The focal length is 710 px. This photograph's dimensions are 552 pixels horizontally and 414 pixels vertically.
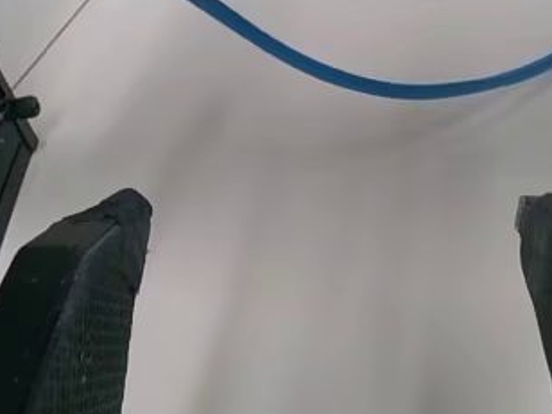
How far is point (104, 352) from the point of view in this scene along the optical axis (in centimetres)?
8.3

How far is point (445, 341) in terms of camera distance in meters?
0.207

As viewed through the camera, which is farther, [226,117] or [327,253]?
[226,117]

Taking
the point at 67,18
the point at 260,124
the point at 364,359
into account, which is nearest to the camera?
the point at 364,359

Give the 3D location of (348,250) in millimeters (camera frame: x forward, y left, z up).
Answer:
(236, -24, -14)

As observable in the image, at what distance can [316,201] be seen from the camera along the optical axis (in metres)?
0.252

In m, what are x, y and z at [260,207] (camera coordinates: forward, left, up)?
(0.255, 0.006, 0.000)

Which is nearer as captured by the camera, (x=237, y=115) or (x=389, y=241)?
(x=389, y=241)

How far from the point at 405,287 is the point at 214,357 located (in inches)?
2.46

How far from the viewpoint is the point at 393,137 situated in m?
0.265

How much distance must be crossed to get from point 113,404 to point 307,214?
0.165 metres

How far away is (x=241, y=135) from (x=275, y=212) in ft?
0.147

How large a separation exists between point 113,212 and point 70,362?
0.095 ft

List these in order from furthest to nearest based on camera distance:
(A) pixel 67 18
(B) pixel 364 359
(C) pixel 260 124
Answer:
(A) pixel 67 18
(C) pixel 260 124
(B) pixel 364 359

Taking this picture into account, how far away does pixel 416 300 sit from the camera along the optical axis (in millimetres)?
218

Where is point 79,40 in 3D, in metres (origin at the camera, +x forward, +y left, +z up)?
(0.352, 0.099, 0.084)

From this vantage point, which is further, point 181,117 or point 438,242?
point 181,117

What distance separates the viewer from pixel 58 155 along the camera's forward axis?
0.299 m

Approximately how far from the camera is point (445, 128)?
0.264 m

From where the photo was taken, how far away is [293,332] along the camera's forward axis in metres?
0.219

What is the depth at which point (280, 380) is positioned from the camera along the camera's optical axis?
0.209 metres
